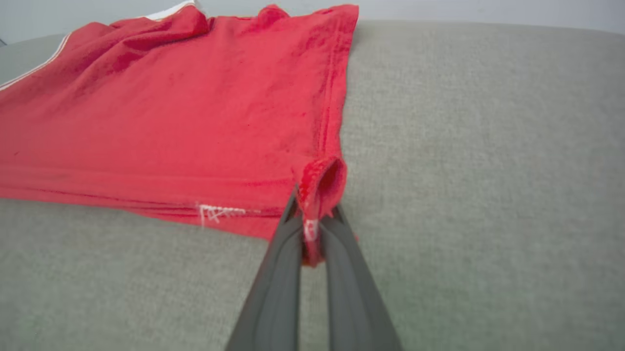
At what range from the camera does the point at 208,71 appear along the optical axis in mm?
226

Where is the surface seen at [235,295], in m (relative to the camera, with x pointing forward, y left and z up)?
(0.122, 0.039, -0.064)

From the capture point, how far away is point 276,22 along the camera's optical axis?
271 millimetres

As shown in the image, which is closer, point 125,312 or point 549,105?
point 125,312

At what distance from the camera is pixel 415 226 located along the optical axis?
5.19 inches

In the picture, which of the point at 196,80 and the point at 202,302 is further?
the point at 196,80

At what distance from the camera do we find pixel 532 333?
104mm

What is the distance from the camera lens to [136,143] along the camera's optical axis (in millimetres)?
185

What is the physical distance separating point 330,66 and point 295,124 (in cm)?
7.3

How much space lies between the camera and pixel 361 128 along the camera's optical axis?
6.73 inches

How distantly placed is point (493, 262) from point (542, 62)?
0.201 meters

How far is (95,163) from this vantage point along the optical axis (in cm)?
17.7

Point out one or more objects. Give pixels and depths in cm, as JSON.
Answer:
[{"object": "garment", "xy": [170, 112], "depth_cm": 20.1}]

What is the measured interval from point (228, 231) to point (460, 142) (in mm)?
159

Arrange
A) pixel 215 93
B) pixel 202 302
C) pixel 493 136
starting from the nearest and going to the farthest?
pixel 202 302 → pixel 493 136 → pixel 215 93

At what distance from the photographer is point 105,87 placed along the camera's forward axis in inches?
9.17

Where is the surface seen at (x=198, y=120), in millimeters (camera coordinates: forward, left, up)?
(192, 91, 43)

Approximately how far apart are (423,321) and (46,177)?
0.872 feet
